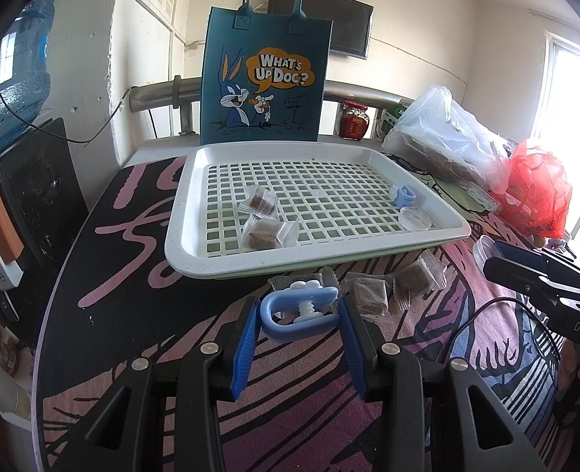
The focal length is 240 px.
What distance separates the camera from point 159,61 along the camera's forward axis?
546 millimetres

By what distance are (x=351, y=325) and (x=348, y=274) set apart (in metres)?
0.11

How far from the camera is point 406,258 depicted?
0.23 meters

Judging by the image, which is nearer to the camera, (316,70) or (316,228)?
(316,228)

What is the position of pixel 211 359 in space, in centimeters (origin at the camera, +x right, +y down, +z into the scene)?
(-2.7, 4.1, 7.0)

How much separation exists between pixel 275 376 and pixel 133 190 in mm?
296

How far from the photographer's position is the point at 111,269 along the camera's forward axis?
17.0 cm

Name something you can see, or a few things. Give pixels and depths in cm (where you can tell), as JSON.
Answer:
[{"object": "small clear dish", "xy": [415, 218]}, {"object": "patterned cloth", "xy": [148, 330], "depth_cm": 13.6}, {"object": "pale blue plastic clip", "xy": [301, 316], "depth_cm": 11.1}, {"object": "white slotted plastic tray", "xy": [296, 260], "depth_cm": 15.6}]

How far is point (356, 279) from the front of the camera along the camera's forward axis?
17.2 centimetres

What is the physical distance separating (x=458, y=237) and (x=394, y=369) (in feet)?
0.68

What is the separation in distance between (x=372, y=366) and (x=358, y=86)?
69.0 cm

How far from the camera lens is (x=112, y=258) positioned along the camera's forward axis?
0.18 m

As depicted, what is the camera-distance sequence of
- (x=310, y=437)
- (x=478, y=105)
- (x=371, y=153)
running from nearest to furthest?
(x=310, y=437), (x=371, y=153), (x=478, y=105)

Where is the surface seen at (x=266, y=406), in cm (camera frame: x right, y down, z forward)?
(-1.4, 9.7, 11.1)

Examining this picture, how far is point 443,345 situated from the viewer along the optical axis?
14.5cm

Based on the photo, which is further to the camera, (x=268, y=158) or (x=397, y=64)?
(x=397, y=64)

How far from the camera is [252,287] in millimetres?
180

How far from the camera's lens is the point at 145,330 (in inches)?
5.36
